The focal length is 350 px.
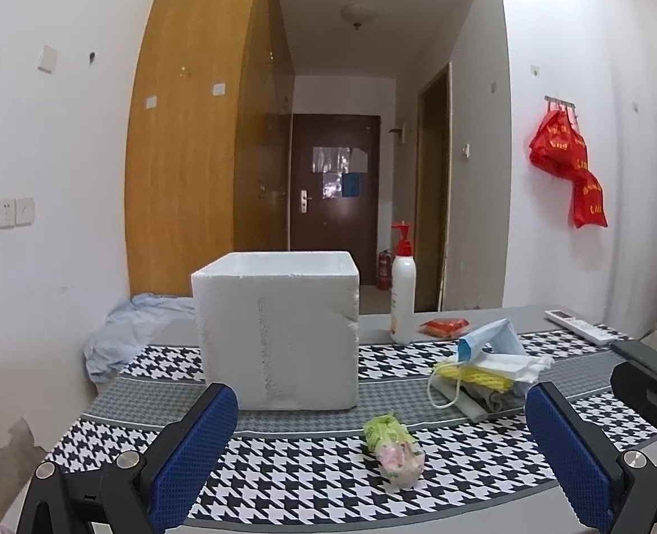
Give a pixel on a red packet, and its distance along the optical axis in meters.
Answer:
(443, 326), 0.592 meters

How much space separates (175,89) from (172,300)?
39.77 inches

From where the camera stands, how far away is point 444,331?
584 mm

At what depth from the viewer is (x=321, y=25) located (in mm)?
2510

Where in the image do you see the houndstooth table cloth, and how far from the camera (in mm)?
(322,478), 271 mm

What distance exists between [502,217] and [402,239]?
120.9 centimetres

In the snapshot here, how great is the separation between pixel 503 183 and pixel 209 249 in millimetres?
1430

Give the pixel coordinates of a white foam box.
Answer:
(277, 331)

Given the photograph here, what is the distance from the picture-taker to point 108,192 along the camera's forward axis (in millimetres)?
1344

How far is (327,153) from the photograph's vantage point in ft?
12.944

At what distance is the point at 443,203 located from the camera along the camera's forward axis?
261.9 cm

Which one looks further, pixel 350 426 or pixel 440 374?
pixel 440 374

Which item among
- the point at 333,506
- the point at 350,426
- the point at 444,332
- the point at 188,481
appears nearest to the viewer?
the point at 188,481

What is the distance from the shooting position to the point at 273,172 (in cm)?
274.6

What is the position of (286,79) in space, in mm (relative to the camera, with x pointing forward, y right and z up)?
(3041, -463, 1824)

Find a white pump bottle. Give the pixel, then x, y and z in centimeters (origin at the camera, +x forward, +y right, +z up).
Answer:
(404, 297), at (55.5, 12.3, -5.0)

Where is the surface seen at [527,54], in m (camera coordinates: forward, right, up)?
(1.300, 0.950, 1.101)

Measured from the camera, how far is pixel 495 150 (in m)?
1.557

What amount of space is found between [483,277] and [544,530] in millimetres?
1714

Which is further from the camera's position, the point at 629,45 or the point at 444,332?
the point at 629,45

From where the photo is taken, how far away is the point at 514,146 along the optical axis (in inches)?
54.75
